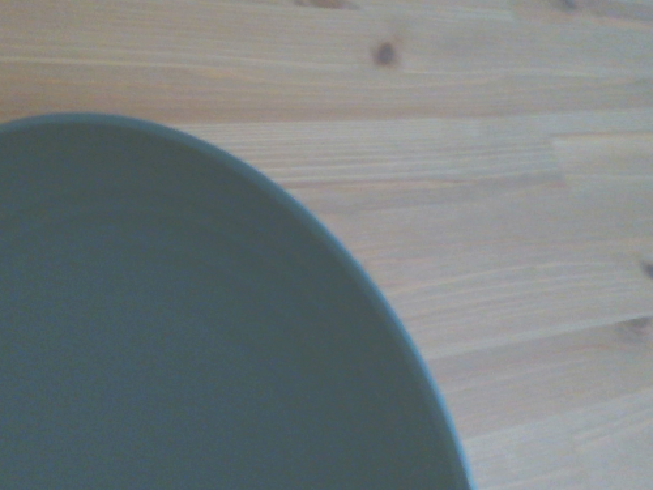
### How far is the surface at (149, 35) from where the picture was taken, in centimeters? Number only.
42.5

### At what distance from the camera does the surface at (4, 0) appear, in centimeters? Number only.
39.2

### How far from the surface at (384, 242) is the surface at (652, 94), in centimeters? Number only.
29.4

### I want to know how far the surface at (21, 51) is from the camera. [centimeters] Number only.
38.8

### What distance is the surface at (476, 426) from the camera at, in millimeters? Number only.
436

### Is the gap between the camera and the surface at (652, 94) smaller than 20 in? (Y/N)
N

